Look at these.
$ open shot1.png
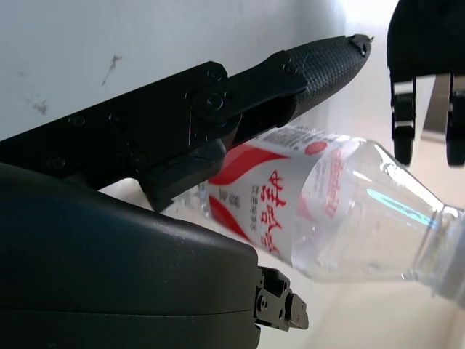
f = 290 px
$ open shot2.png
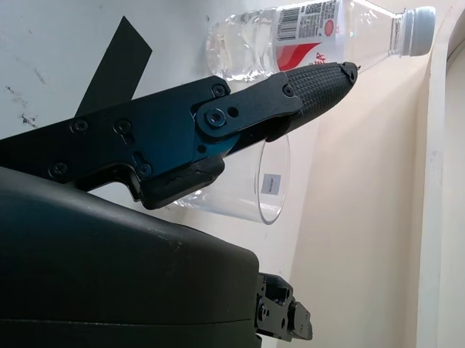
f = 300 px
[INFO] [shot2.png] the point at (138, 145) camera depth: 3.0 inches.
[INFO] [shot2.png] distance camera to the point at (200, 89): 3.3 inches.
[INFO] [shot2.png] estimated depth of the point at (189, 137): 3.2 inches.
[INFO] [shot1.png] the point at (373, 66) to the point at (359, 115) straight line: 2.8 inches.
